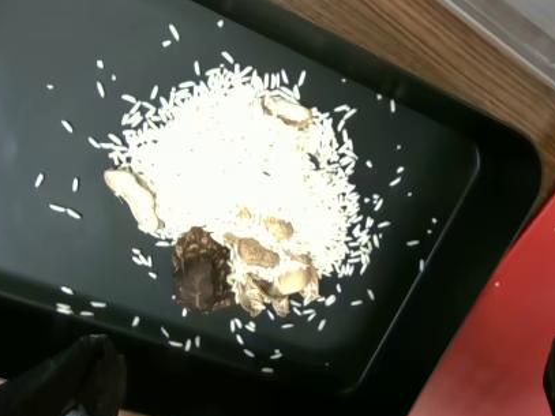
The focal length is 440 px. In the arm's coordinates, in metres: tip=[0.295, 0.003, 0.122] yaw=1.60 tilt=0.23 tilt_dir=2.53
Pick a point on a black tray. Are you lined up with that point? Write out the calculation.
Black tray: pixel (51, 12)
Spot straight below the gripper: (297, 203)
Gap right in the picture ≈ -0.102 m
Gap up in the picture ≈ 0.084 m
Picture right, in the arm's axes = (cos(yaw), sin(yaw)) = (cos(1.60), sin(1.60)) = (-0.029, 1.000)
Picture up, in the arm's axes = (-sin(yaw), cos(yaw)) = (-1.000, -0.029)
Move = gap right · picture right + gap up · picture up = -0.102 · (-0.029, 1.000) + 0.084 · (-1.000, -0.029) = (-0.081, -0.104) m
Target = tip + move = (0.295, 0.003) + (-0.081, -0.104) = (0.214, -0.101) m
Length of the move = √((-0.081)² + (-0.104)²) = 0.132 m
Lined up (within 0.02 m)? 0.132 ≥ 0.02, so no
